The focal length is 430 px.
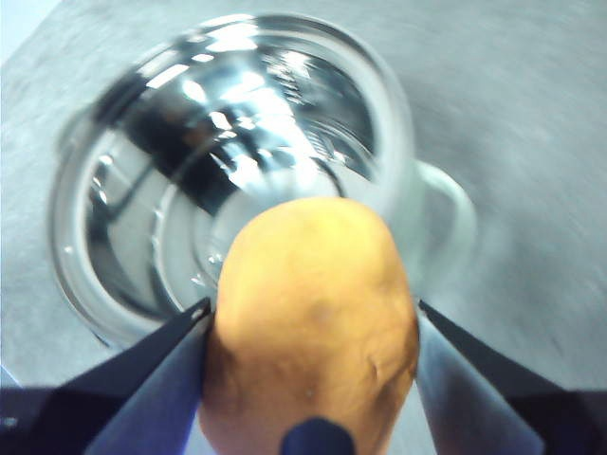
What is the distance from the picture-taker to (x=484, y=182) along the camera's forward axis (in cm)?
35.6

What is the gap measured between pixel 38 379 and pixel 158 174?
0.754ft

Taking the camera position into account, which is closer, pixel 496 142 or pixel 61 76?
pixel 496 142

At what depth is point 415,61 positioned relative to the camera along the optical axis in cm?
42.9

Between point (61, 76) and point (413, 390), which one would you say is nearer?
point (413, 390)

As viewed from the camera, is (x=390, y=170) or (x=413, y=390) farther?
(x=390, y=170)

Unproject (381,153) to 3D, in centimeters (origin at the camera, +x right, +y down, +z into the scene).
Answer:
(4.0, -4.1, 24.2)

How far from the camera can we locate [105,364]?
0.08m

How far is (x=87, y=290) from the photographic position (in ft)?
0.84

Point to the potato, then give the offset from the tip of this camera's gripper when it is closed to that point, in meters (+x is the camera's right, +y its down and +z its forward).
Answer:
(312, 322), offset (0.000, -0.004, -0.035)

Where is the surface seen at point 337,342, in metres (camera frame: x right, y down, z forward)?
(0.006, 0.027, 0.099)

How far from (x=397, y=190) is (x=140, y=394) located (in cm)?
18.0

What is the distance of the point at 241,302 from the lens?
10.4 centimetres

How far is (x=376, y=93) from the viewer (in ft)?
0.84

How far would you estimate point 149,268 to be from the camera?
1.068 ft

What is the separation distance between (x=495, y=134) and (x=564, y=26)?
0.13 metres

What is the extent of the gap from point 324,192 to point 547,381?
0.29 m

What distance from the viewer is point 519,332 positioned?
303mm
